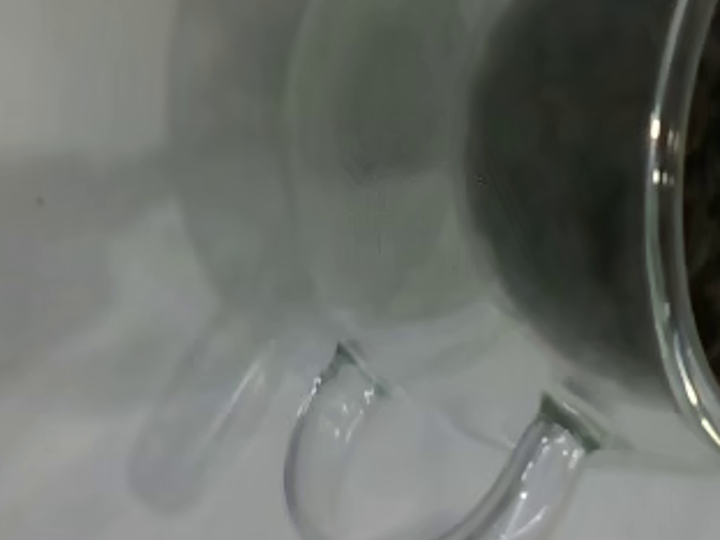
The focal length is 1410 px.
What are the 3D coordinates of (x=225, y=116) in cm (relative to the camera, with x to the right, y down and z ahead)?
(-2.0, -2.4, 21.9)

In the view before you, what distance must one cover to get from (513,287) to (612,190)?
3.3 cm

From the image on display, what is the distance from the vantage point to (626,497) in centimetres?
30.3

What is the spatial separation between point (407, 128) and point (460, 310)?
0.038 meters

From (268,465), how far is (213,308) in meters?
0.030

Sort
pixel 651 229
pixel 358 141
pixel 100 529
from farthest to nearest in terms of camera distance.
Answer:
pixel 358 141, pixel 100 529, pixel 651 229

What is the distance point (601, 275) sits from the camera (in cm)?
17.9

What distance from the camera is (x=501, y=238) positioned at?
0.201 metres

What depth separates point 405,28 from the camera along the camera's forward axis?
237 mm

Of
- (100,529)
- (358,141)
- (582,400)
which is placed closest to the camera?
(582,400)

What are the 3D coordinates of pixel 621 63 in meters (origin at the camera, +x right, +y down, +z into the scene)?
(0.033, -0.026, 0.174)

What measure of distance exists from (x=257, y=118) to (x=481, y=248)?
0.041 metres

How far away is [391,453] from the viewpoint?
253 millimetres

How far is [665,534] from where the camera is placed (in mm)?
316

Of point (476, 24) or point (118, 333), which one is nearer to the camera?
point (118, 333)

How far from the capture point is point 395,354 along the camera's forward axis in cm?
25.0

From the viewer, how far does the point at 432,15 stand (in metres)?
0.239

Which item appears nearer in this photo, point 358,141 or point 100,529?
point 100,529

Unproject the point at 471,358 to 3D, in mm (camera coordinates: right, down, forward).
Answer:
(21, 17, 263)

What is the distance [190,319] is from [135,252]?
0.015 meters

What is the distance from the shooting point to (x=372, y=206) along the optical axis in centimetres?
23.9

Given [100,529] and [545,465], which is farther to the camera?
[100,529]
